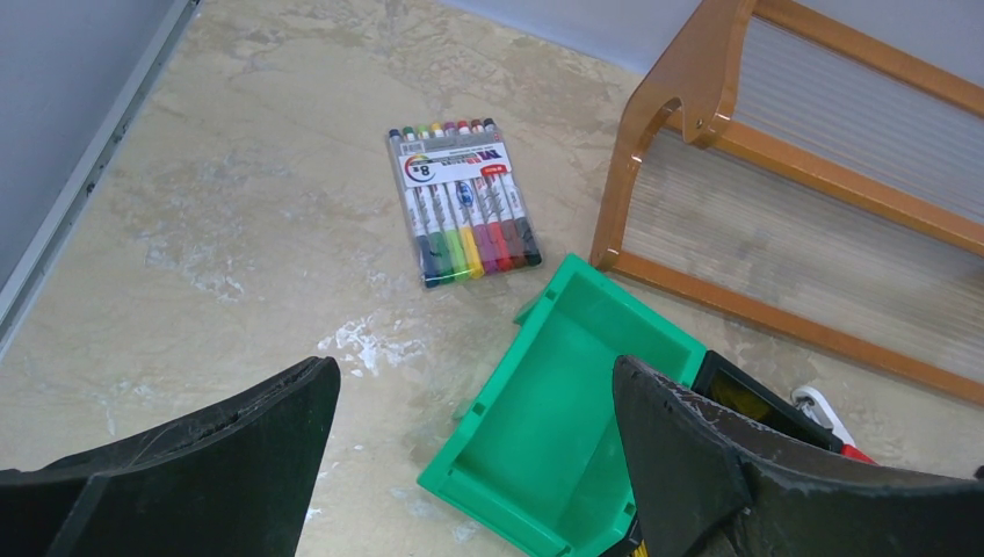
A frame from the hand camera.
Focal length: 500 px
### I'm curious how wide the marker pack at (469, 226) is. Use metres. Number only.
0.097

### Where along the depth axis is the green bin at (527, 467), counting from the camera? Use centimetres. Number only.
37.5

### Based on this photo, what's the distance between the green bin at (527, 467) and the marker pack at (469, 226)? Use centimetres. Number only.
19.3

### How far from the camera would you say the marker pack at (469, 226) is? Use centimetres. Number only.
40.9

